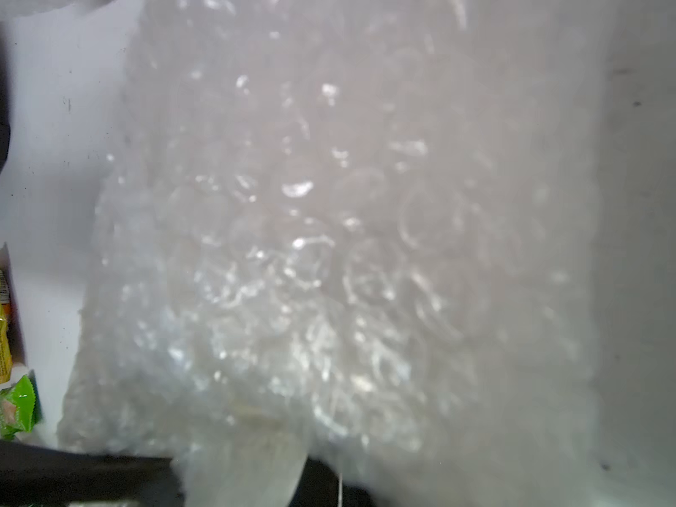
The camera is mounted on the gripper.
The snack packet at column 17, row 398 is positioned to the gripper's left.
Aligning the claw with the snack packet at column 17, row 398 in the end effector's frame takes 0.336 metres left and 0.171 metres down.
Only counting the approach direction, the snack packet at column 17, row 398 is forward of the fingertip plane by 0.135 metres.
